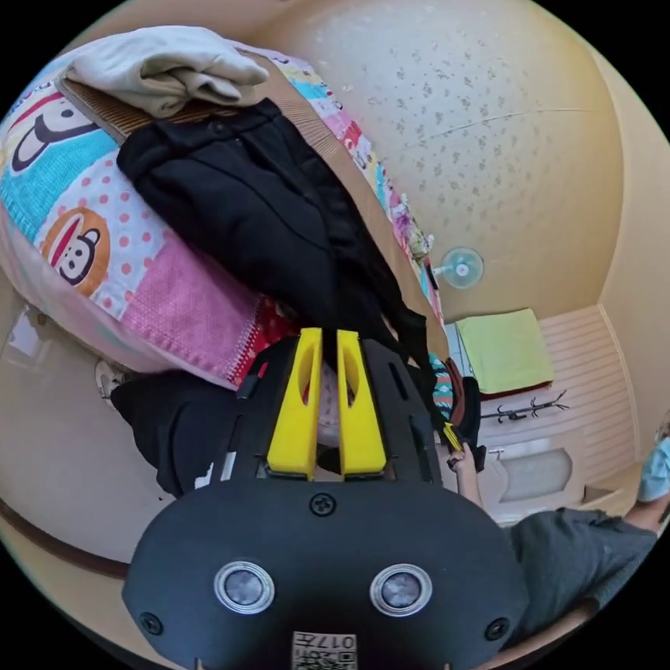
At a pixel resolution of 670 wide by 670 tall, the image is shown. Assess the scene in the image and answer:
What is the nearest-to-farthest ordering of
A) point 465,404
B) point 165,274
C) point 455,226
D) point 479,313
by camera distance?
point 165,274 < point 465,404 < point 455,226 < point 479,313

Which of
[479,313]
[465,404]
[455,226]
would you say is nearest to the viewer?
[465,404]

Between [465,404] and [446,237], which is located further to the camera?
[446,237]

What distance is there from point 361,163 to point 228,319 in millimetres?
1223

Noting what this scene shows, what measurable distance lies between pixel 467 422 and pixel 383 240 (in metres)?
0.919

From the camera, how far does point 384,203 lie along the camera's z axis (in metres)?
1.192

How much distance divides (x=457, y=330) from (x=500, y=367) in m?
0.757

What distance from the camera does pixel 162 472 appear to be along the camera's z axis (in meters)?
0.187

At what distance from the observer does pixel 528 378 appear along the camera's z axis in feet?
6.715

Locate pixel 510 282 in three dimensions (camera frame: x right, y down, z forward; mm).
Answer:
(2136, -638, 2129)

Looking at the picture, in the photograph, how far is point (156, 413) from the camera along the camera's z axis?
0.710ft

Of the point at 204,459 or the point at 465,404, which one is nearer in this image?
the point at 204,459

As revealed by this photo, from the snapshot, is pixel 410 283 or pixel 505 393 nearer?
pixel 410 283

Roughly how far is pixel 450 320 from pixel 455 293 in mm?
508

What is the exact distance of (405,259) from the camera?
113.9cm

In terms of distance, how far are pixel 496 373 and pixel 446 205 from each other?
199.1 centimetres

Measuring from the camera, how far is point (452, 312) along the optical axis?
2.700 m

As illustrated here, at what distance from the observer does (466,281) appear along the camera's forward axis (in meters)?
1.855

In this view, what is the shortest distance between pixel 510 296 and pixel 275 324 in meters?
3.119

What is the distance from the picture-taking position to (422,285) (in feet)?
4.765

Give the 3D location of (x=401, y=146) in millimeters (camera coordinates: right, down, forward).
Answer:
(529, -1480, 1300)

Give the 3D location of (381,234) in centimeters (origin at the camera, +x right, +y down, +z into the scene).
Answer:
(19.7, -42.3, 85.5)

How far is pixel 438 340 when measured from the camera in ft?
4.679
